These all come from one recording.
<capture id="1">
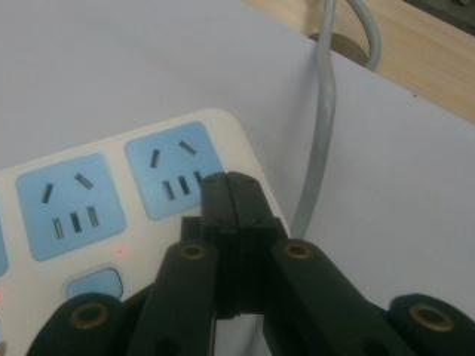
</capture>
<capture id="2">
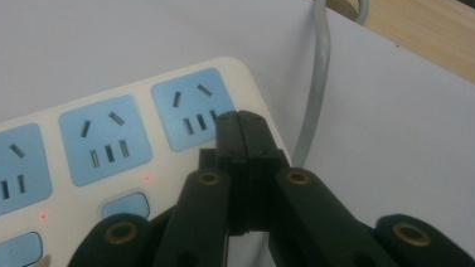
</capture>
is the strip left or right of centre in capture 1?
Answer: left
